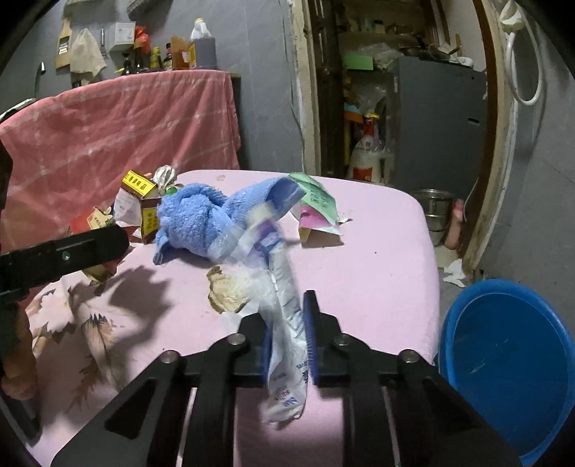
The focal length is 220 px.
1. Estimate the camera's range to the spot at x=132, y=164.
1. 11.0 centimetres 2. 34.7 centimetres 3. 61.7 centimetres 4. 19.6 centimetres
2
2. which is deeper the spot at x=415, y=74 or the spot at x=115, y=218
1. the spot at x=115, y=218 2. the spot at x=415, y=74
2
3. Kindly provide the distance between the spot at x=266, y=390 and the spot at x=115, y=218.
1. 35.0 centimetres 2. 24.1 centimetres
2
